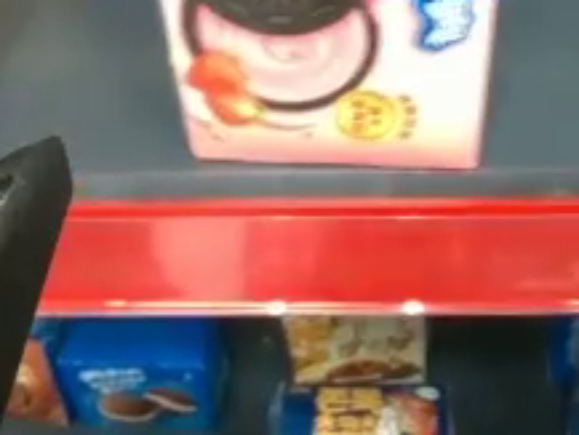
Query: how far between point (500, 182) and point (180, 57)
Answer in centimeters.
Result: Approx. 11 cm
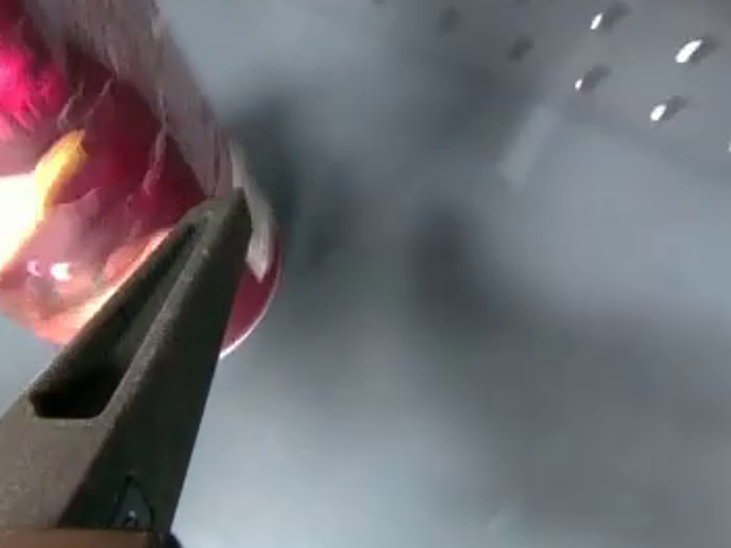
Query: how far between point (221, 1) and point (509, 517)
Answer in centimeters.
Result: Approx. 20 cm
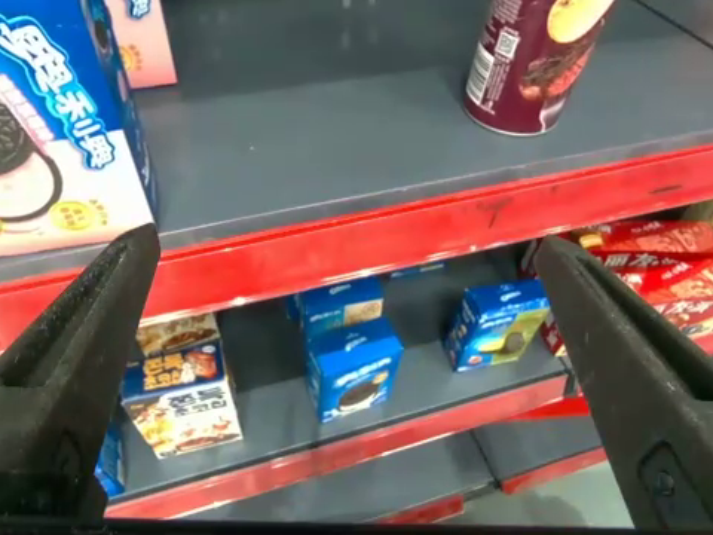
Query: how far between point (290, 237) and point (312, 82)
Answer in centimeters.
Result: Approx. 14 cm
